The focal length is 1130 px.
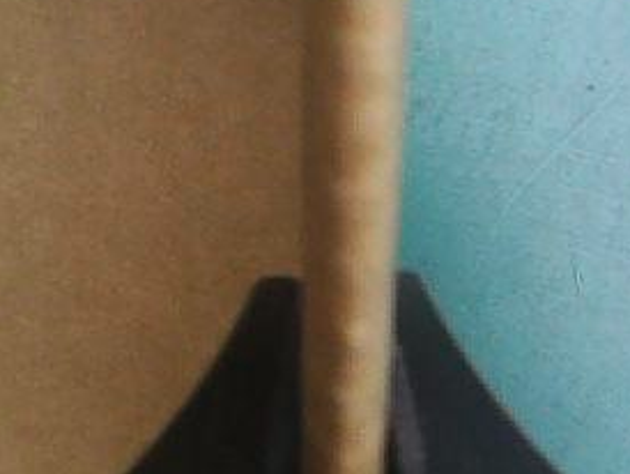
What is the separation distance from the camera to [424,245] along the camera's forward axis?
346 millimetres

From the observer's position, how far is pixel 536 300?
0.340 m

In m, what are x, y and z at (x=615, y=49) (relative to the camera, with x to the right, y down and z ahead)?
(0.092, -0.057, 0.345)

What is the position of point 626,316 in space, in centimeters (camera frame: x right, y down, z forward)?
(9.0, 2.2, 33.6)

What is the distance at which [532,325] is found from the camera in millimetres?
339

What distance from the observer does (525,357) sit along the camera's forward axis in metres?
0.338

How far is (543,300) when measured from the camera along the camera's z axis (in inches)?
13.36

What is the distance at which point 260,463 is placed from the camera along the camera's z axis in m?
0.086

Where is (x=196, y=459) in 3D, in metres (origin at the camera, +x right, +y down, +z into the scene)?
(-0.009, 0.016, 0.087)

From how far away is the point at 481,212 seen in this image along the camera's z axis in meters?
0.345

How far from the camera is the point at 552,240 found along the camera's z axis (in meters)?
0.341

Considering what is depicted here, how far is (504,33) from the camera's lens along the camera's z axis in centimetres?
35.0
